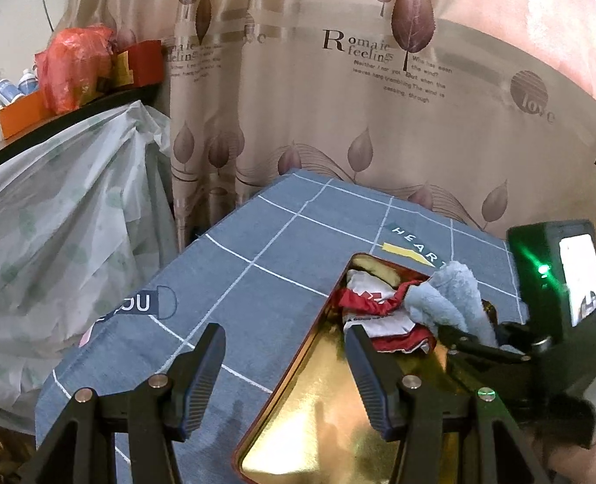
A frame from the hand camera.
How much distance separates the camera from pixel <231, 220>?

around 36.8 cm

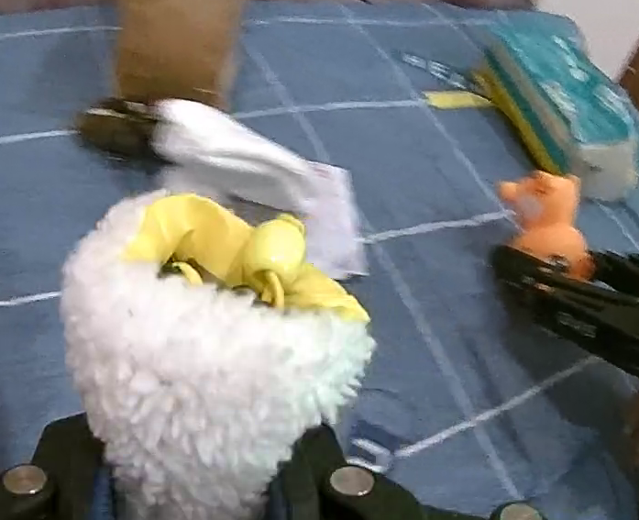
How much distance separates the camera from pixel <252, 297>?

around 9.4 cm

